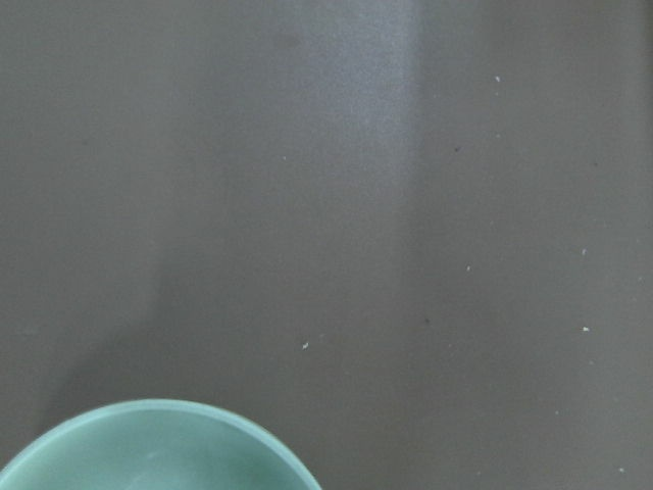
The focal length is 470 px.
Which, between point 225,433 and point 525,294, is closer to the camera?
point 225,433

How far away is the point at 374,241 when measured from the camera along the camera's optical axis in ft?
0.748

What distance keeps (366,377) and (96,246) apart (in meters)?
0.142

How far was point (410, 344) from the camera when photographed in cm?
22.1

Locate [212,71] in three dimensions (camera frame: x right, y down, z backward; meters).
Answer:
(-0.058, -0.087, -0.239)

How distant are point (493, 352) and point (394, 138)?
0.114m

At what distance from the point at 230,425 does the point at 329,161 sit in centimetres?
12.9

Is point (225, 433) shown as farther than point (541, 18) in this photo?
No

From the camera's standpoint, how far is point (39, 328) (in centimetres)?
21.8

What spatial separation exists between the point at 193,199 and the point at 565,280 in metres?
0.184

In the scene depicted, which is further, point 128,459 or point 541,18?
point 541,18

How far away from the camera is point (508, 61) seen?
0.243 metres

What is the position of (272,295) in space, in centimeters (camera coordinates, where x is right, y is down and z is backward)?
(-2.6, 2.5, -22.3)

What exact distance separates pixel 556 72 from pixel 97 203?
239 millimetres

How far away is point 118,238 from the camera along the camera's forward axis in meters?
0.225

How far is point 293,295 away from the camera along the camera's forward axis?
223mm

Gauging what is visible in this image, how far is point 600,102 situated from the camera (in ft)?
0.790

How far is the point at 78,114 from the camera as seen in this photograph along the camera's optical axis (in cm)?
23.4

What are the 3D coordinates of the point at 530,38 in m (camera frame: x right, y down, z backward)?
(0.105, -0.107, -0.245)

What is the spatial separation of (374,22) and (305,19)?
0.036 meters

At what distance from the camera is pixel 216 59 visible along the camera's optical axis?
240 mm

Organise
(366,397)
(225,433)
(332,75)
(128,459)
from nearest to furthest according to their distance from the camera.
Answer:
(225,433), (128,459), (366,397), (332,75)

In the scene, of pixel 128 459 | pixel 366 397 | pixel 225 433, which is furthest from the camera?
pixel 366 397
